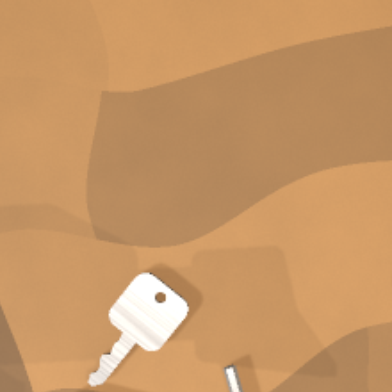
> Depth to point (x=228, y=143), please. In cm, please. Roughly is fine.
22 cm
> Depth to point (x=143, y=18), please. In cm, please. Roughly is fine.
22 cm
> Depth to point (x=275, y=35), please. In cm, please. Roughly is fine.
22 cm
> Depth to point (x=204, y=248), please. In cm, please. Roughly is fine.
22 cm
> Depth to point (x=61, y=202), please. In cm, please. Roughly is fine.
22 cm
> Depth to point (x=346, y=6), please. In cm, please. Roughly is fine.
21 cm
